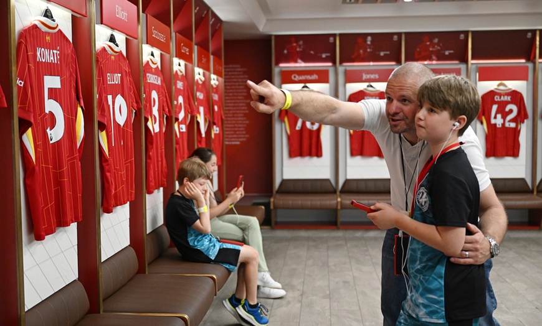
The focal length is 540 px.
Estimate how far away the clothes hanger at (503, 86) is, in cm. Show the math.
Edge pixels: (494, 88), (511, 88)
Real size ≈ 23.3 cm
Size in the image = 511 − 494 = 17 px
Distance = focal length × real size ÷ size in the image = 540 × 23.3 ÷ 17 = 740.1 cm
